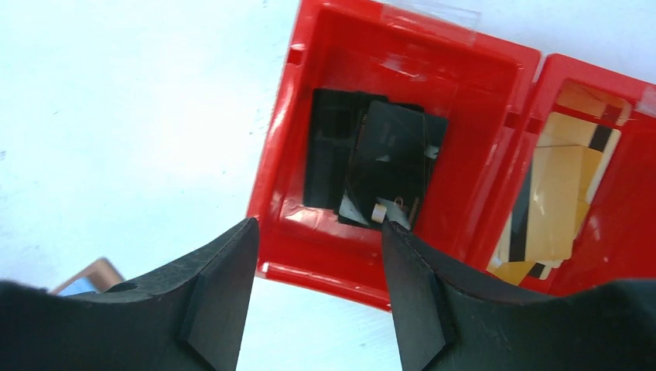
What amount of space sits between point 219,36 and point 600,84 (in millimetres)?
229

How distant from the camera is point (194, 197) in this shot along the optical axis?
0.261 m

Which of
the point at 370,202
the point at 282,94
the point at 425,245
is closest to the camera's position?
the point at 425,245

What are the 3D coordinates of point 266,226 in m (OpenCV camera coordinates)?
(-0.035, 0.025, 0.202)

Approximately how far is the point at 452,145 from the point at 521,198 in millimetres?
72

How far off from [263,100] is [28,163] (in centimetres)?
19.2

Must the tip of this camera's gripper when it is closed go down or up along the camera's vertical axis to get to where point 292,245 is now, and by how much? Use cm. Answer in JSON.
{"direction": "down", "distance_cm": 2.6}

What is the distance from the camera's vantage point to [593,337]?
0.037m

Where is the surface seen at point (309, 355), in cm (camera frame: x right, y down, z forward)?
(-1.3, 14.7, 28.6)

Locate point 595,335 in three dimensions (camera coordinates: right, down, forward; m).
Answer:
(0.030, 0.017, 0.037)

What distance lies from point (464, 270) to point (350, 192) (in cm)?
15.8

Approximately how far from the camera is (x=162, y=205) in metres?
0.263

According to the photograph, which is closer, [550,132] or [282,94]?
[282,94]

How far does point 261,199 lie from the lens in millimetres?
177

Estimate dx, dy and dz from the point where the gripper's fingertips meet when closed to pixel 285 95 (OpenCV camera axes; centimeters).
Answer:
(-1.6, -6.2, 1.6)

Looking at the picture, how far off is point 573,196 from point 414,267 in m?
0.214

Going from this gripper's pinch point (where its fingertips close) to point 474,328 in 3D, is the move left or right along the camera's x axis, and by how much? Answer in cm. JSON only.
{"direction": "right", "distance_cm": 2.9}

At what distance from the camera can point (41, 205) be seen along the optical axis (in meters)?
0.265

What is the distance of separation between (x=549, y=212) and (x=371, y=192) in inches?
5.18

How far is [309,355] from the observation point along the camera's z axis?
11.25 inches

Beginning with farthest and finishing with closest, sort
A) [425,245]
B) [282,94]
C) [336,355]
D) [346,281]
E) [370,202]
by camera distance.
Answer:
[336,355]
[370,202]
[346,281]
[282,94]
[425,245]

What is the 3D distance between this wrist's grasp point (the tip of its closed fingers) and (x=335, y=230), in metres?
0.113

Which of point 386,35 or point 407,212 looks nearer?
point 386,35

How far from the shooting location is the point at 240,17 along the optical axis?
233mm

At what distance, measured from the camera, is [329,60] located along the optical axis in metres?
0.231

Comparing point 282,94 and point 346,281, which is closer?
point 282,94

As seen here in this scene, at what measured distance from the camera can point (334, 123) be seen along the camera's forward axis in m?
0.235
